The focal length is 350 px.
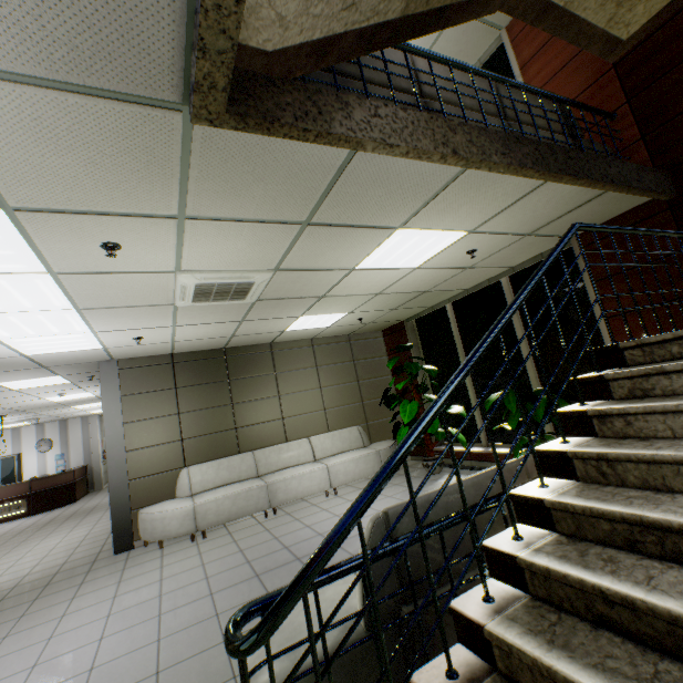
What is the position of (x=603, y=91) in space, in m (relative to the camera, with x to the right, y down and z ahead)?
(3.28, -3.13, 4.44)

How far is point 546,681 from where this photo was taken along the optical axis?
51.4 inches

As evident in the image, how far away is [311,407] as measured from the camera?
7.96 m

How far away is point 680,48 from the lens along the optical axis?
3797mm

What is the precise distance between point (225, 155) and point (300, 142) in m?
0.46

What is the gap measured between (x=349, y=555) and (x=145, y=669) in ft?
6.90

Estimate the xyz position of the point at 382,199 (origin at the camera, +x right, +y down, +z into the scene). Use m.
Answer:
(0.34, -1.18, 2.95)

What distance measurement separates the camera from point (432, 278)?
5.50 m

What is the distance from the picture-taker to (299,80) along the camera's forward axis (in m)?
2.44

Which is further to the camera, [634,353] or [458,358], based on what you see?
[458,358]

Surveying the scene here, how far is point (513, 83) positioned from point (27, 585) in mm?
9055

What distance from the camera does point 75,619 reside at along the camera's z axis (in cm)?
386

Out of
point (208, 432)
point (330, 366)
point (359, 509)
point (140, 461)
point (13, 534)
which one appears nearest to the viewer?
point (359, 509)

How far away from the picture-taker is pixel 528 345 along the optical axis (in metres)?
5.89

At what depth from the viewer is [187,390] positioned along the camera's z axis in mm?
6937

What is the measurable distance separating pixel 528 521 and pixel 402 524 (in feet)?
2.25

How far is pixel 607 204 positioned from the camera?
4017 mm

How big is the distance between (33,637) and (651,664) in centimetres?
526

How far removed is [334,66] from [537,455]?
3.05 metres

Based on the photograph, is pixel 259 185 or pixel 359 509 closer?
pixel 359 509

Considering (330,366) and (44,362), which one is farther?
(330,366)

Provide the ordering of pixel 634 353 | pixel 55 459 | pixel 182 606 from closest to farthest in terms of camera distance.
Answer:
pixel 634 353 < pixel 182 606 < pixel 55 459

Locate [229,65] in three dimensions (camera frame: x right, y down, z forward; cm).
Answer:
(-47, -117, 148)
